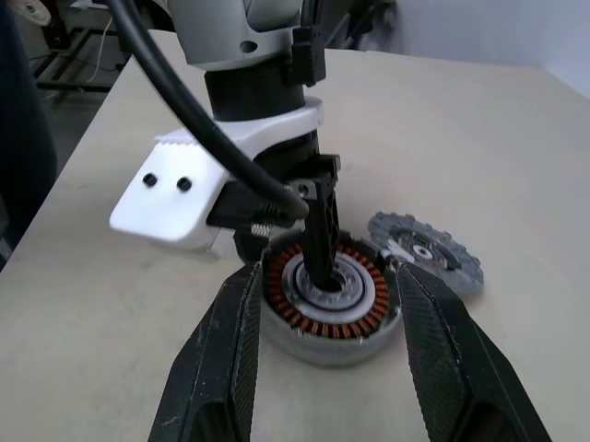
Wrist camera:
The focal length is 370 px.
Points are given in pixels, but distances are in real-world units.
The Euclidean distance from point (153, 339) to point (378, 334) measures 12 cm.
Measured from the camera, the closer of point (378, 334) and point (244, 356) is point (244, 356).
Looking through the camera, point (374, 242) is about 26 cm away.
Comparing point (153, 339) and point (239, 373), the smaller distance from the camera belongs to point (239, 373).
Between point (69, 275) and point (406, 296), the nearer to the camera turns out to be point (406, 296).
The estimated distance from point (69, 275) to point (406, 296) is 21 cm.
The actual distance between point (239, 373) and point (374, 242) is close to 20 cm.
